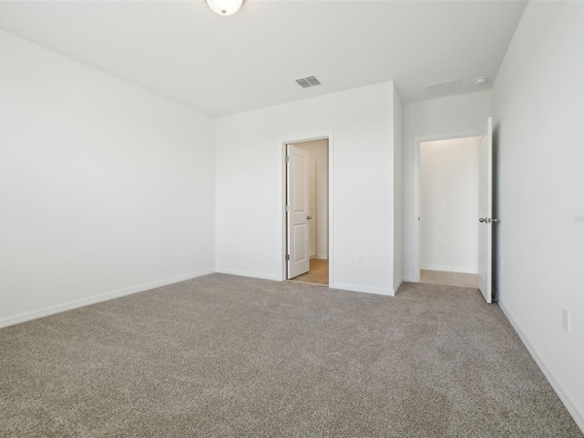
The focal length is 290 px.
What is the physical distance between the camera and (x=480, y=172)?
11.9 ft

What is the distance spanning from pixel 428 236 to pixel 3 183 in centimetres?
563

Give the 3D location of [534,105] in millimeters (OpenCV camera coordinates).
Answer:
(1678, -789, 2051)

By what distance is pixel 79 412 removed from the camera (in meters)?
1.36

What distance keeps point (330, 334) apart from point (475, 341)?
1.07 m

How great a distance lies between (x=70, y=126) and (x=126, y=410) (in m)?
2.80

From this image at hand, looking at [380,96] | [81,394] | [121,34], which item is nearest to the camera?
[81,394]

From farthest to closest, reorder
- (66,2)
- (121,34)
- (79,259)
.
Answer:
1. (79,259)
2. (121,34)
3. (66,2)

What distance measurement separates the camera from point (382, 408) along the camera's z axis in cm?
142

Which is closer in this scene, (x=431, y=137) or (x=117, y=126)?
(x=117, y=126)

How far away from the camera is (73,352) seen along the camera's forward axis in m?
1.96

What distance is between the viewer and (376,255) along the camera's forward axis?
11.6 ft

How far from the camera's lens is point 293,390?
61.5 inches

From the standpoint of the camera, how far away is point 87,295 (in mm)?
3008

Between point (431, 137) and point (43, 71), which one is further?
point (431, 137)

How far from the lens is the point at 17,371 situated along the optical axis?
1.71 m

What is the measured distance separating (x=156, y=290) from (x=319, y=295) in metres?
2.06

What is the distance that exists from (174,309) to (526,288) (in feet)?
9.98

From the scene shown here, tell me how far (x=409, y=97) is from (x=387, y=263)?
2.28 meters

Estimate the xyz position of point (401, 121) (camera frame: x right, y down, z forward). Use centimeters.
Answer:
(152, -135, 404)

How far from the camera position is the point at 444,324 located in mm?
2538

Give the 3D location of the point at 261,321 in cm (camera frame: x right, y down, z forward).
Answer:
(-28, 93, 259)

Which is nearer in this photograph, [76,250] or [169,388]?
[169,388]
